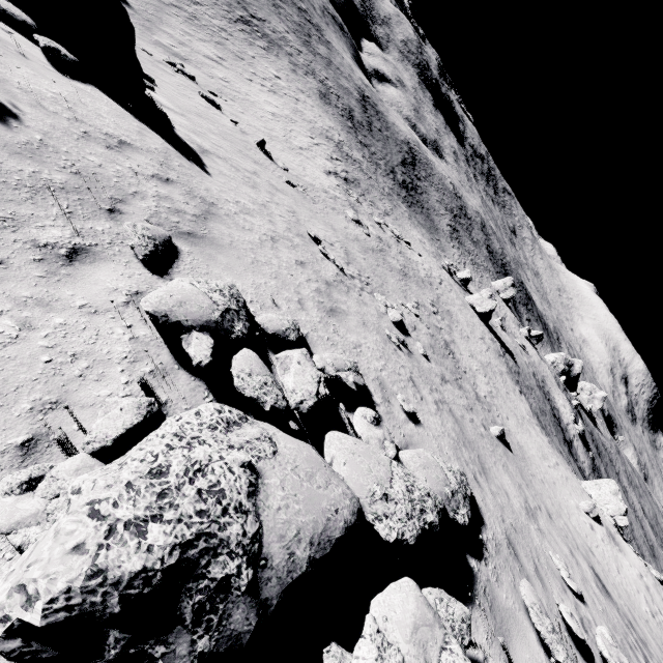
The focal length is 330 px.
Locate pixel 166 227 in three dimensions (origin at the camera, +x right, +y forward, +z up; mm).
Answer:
(-3107, 6234, 1958)

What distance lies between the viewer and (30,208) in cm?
462

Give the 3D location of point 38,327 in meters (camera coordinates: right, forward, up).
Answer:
(-3.16, 3.58, 0.04)

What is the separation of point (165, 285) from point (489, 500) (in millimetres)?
8065

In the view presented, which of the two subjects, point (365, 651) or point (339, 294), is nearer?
point (365, 651)

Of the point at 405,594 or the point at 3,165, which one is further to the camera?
the point at 3,165

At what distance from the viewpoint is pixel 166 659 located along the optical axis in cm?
216

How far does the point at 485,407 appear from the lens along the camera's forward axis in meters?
15.5

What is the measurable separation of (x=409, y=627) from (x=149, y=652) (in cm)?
239

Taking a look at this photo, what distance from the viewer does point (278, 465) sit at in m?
3.45

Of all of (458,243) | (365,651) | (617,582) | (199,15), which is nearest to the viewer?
(365,651)

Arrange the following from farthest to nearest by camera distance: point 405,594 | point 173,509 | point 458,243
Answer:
1. point 458,243
2. point 405,594
3. point 173,509

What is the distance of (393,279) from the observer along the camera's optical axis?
19.2 metres

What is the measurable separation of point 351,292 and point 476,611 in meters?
9.08

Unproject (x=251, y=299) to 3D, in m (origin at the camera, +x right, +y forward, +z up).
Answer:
(-1.61, 6.67, 0.64)

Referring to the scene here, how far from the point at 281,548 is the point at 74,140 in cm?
756

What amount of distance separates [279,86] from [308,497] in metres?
42.3

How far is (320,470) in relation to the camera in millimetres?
3816

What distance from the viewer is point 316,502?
11.3ft

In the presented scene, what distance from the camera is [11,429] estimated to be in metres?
2.85

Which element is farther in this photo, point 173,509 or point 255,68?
point 255,68

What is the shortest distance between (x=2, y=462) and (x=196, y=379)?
1.97 meters

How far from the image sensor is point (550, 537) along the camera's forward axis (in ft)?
30.9
